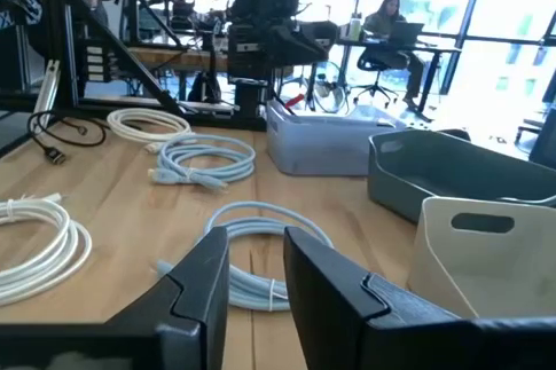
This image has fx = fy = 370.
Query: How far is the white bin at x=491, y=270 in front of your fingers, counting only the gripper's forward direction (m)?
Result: 0.205 m.
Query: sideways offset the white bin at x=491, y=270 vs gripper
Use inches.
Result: Right 9.4 in.
